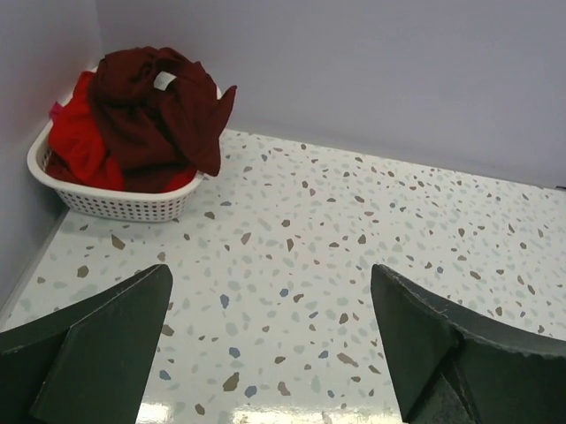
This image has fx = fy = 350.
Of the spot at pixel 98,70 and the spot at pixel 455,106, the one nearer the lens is the spot at pixel 98,70.
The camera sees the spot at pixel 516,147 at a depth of 82 cm.
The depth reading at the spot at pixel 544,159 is 85 cm.
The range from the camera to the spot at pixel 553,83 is 70 cm.
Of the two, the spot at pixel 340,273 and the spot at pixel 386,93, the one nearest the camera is the spot at pixel 340,273.
